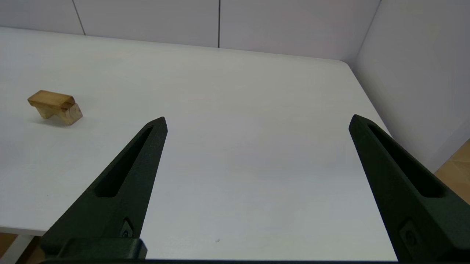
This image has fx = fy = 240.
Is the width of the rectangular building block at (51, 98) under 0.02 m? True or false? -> False.
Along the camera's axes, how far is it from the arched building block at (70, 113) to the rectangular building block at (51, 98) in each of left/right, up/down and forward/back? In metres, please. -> Left: 0.026 m, up: 0.024 m, back: 0.005 m.
